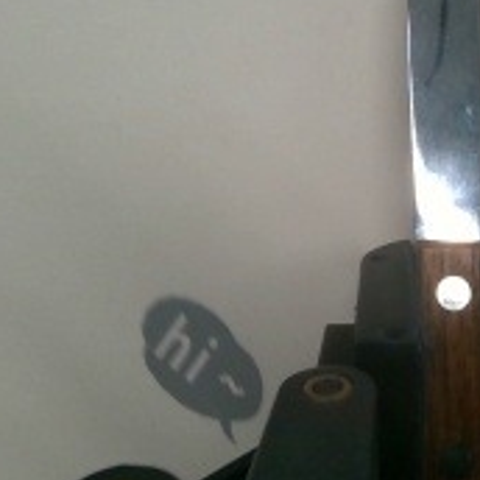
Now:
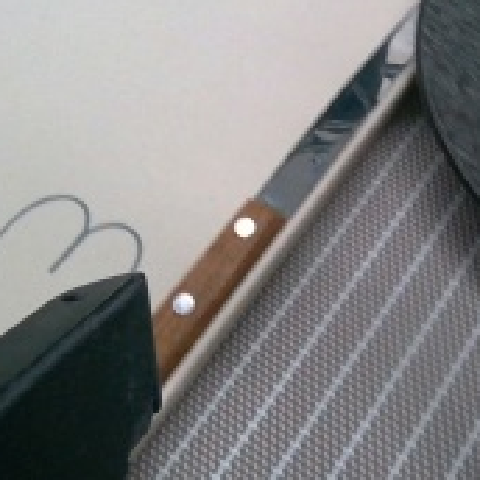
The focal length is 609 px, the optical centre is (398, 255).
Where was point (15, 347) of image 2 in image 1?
on the gripper
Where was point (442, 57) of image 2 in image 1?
out of view
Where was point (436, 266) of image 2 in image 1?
out of view
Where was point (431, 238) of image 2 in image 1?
out of view
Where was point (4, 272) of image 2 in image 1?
out of view
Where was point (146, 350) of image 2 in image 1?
on the gripper
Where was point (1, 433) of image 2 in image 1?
on the gripper
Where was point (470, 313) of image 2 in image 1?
out of view
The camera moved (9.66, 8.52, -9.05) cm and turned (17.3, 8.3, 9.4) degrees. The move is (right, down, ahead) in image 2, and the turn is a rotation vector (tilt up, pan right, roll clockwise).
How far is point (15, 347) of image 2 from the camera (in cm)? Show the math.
Same point in image 1: it moves with the camera, so can't triangulate
Estimated depth ≈ 6.9 cm
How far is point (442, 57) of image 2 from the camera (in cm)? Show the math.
Same point in image 1: out of view, so can't triangulate
Estimated depth ≈ 18.6 cm
